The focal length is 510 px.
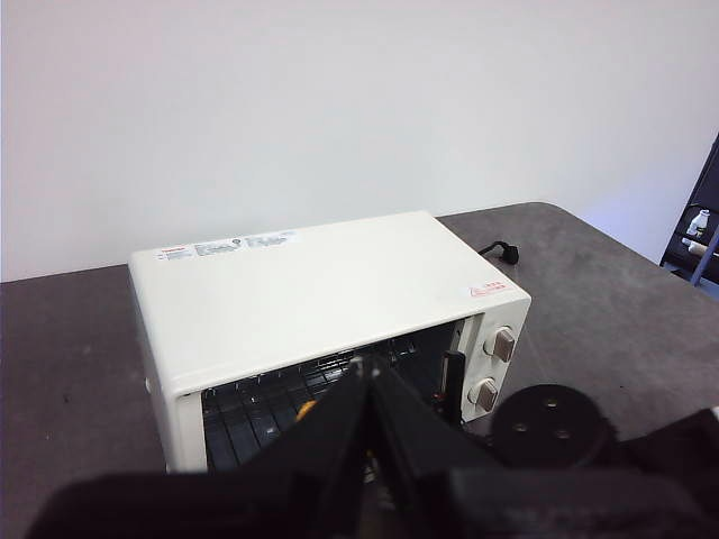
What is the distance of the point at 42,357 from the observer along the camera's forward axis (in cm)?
63.9

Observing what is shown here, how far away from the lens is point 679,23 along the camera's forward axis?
1067 millimetres

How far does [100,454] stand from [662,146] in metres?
1.338

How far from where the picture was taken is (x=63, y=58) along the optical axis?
2.102 ft

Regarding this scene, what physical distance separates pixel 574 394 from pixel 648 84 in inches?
43.13

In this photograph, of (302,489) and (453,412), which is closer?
(302,489)

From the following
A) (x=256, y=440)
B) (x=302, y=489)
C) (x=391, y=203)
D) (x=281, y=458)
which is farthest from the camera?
(x=391, y=203)

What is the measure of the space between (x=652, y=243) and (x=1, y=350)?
1.563 meters

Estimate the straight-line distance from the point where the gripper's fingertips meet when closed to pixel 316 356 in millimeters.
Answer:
289

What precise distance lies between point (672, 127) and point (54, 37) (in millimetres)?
1282

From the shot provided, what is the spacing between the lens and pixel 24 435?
0.545 meters

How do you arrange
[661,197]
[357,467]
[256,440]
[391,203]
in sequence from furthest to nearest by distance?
[661,197] → [391,203] → [256,440] → [357,467]

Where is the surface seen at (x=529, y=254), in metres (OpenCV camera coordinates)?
(0.306, -0.030, 0.967)

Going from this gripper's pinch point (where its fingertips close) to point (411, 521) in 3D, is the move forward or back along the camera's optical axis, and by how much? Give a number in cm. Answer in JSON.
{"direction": "back", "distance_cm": 4.7}

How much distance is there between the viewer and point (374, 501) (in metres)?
0.494

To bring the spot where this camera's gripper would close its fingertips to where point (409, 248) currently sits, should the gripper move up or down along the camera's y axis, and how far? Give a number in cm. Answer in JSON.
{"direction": "up", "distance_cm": 5.4}

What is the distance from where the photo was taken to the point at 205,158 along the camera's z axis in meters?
0.788

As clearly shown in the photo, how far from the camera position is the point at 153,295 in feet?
1.464

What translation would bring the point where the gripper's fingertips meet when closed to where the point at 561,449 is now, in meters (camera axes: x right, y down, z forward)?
(0.094, 0.059, 0.128)

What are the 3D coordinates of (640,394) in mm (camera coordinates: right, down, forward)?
(366, 167, 688)

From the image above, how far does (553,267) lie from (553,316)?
14.9 cm

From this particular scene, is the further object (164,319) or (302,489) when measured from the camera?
(164,319)

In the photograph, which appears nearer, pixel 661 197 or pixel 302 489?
pixel 302 489

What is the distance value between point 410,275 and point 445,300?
0.049 m

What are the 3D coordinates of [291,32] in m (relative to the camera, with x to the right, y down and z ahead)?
(-0.111, -0.346, 0.742)

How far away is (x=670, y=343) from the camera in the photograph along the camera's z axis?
2.583 ft

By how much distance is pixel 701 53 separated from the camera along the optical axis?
1.145m
